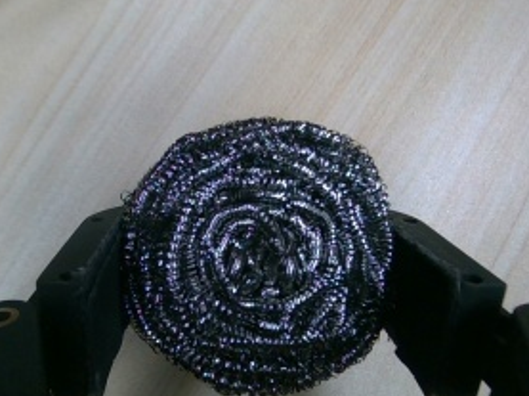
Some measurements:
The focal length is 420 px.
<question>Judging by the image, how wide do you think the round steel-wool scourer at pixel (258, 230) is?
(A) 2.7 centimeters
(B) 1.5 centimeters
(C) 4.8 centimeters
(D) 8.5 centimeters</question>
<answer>C</answer>
